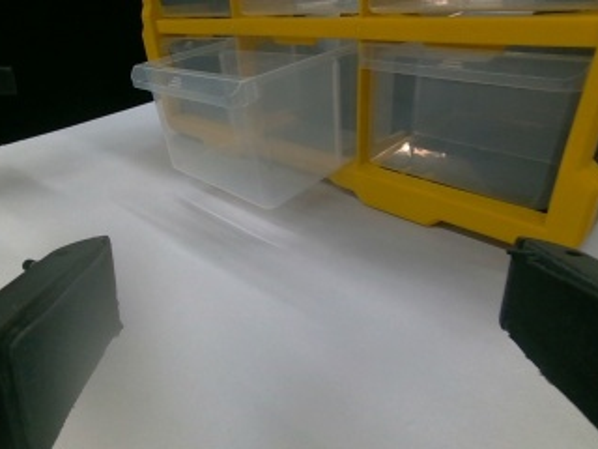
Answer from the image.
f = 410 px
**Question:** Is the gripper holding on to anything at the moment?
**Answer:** No, nothing

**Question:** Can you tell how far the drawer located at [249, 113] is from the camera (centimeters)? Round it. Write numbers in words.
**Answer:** twenty-two centimetres

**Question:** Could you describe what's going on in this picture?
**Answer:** A storage cabinet with a yellow frame and clear plastic drawers stands on a white surface, with one lower drawer pulled out. Two dark gripper fingers reach in from the left and right edges, and the background at the upper left is very dark.

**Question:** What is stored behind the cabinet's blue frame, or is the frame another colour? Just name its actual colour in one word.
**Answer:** Yellow

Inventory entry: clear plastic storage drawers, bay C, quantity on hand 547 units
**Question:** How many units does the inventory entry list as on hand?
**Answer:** 547 units

